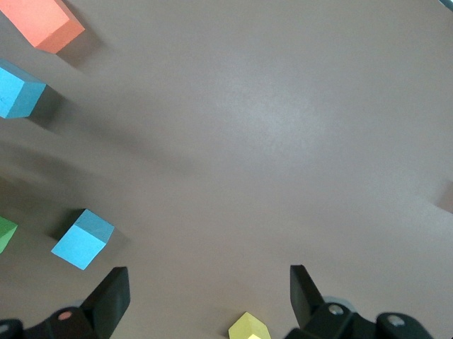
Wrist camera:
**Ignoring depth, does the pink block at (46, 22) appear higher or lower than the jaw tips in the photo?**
higher

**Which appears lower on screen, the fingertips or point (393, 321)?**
point (393, 321)

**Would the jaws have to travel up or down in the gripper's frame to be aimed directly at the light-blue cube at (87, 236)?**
down

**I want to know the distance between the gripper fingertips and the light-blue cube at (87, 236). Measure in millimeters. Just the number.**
341

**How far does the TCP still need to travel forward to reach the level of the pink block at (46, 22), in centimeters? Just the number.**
21.1

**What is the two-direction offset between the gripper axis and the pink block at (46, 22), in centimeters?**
21.8 to the left and 22.6 up

